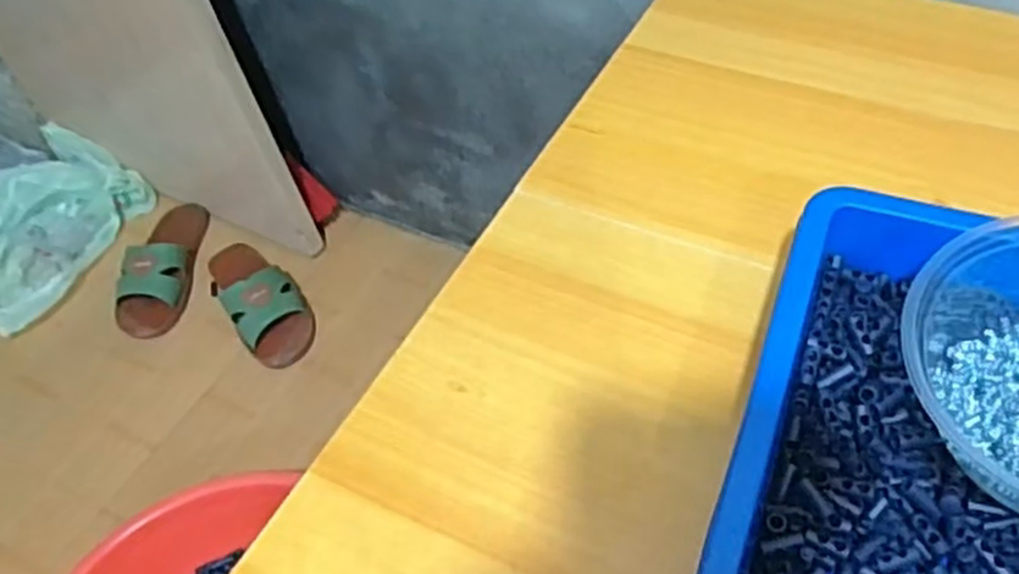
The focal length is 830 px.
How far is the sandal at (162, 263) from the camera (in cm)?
112.3
